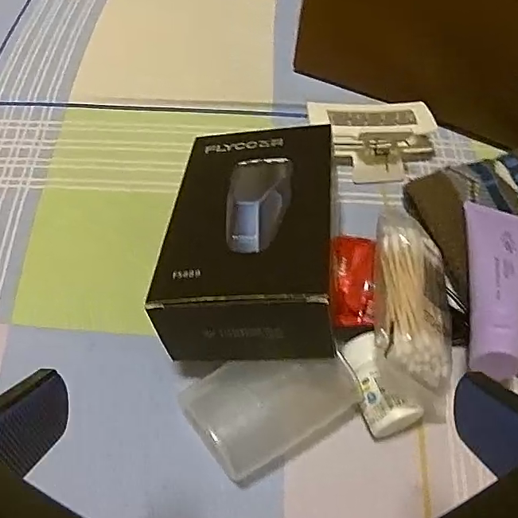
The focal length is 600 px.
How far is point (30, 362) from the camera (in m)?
0.289
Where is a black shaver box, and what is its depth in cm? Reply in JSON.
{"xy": [250, 245], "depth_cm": 26.2}
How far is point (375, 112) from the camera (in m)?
0.383
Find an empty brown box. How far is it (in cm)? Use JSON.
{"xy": [516, 46], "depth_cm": 34.1}
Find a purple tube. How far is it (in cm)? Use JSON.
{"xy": [496, 277], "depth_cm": 29.4}
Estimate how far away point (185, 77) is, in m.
0.422
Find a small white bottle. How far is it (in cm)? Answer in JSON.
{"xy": [381, 400], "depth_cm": 27.0}
